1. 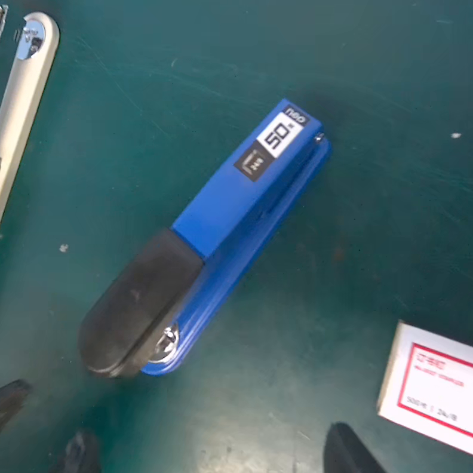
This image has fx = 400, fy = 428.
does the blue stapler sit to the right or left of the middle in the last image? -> left
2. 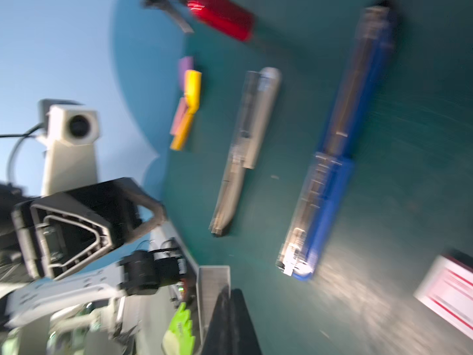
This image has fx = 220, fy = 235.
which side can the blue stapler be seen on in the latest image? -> right
